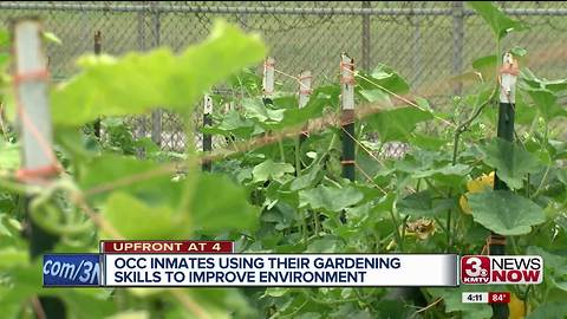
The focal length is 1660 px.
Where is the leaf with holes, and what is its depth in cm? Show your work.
Position in the image: (506, 212)
Edge pixels: (469, 203), (543, 221)
Span in pixels = √((543 - 469)² + (221 - 203)²) = 76 px
True span ≈ 15.9 cm
Distance from the camera = focal length × true span / span in pixels = 1660 × 15.9 / 76 = 347.3 cm
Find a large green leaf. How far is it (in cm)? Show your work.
Position in the image: (152, 77)
Edge pixels: (53, 108), (264, 46)
Span in pixels = √((264 - 53)² + (108 - 46)²) = 220 px
True span ≈ 25.1 cm
Distance from the camera = focal length × true span / span in pixels = 1660 × 25.1 / 220 = 189.4 cm
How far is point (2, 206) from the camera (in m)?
3.43
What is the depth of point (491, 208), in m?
3.45
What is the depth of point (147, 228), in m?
1.96
